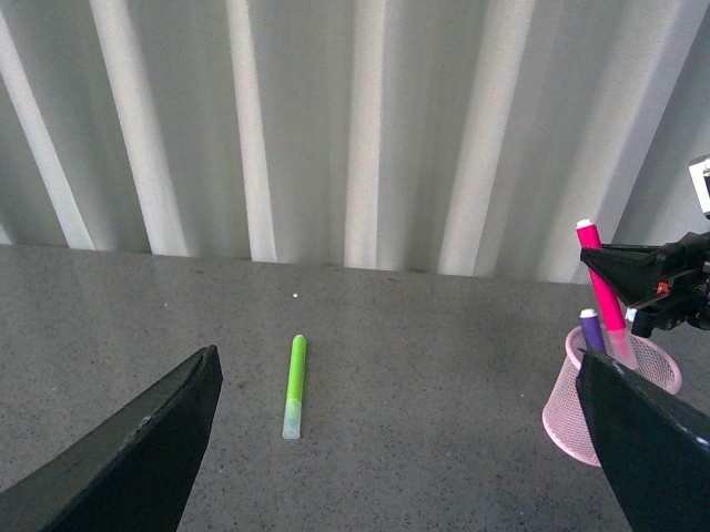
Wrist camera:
Input: Now determine: the surface at x=251, y=359 or the surface at x=23, y=142, which is farther from the camera?
Output: the surface at x=23, y=142
Input: Is it the case that the surface at x=469, y=446 lies farther from the camera than the surface at x=598, y=114? Reply YES or NO.
Output: NO
Input: I need to know: is the surface at x=497, y=441 over 270 millimetres from the camera? Reply YES or NO.
Output: YES
Input: Next: the surface at x=263, y=397 or the surface at x=4, y=306, which is closer to the camera?
Output: the surface at x=263, y=397
